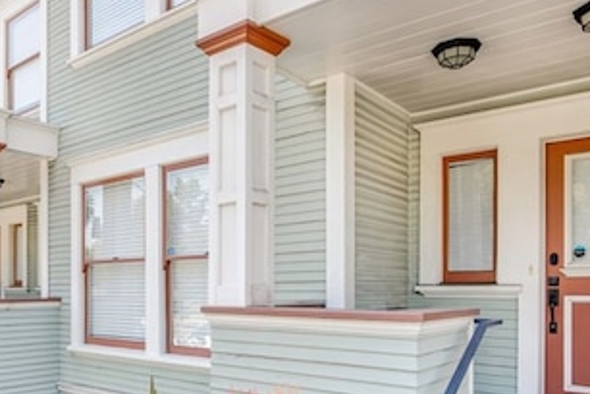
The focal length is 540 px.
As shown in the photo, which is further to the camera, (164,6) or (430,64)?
(164,6)

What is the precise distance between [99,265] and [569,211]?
176 inches

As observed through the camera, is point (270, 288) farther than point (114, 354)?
No

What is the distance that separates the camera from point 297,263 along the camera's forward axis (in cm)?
435

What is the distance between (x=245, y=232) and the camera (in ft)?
10.7

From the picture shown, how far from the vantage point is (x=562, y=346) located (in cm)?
440

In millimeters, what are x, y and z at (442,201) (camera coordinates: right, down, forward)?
(1254, 72, 5025)

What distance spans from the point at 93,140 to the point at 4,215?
3.01 m

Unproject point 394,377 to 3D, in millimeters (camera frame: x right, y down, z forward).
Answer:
(498, 935, 2794)

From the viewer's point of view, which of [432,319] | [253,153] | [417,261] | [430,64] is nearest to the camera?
[432,319]

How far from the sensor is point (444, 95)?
187 inches

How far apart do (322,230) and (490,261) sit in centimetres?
153

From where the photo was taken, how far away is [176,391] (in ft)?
15.9

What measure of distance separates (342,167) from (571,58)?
1666 millimetres

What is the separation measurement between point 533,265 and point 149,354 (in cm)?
346

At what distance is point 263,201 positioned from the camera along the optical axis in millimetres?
3436

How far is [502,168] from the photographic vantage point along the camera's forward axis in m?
4.75

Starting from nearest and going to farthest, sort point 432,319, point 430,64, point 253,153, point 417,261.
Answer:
1. point 432,319
2. point 253,153
3. point 430,64
4. point 417,261

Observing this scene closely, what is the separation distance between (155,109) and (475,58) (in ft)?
9.77

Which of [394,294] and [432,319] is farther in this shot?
[394,294]

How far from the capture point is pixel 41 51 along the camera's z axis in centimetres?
674

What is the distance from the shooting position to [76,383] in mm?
5634

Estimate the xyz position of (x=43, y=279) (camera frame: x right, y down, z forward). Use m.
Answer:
(-3.08, 0.99, 6.19)
